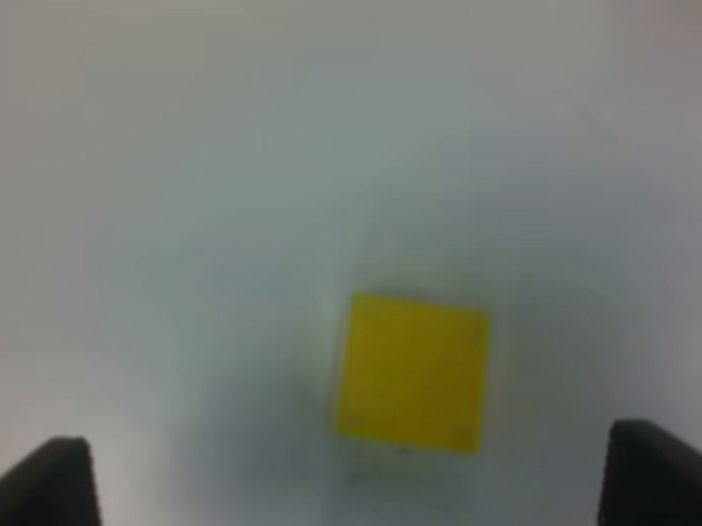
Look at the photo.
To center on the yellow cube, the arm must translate right.
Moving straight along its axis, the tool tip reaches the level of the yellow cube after 3.0 inches.
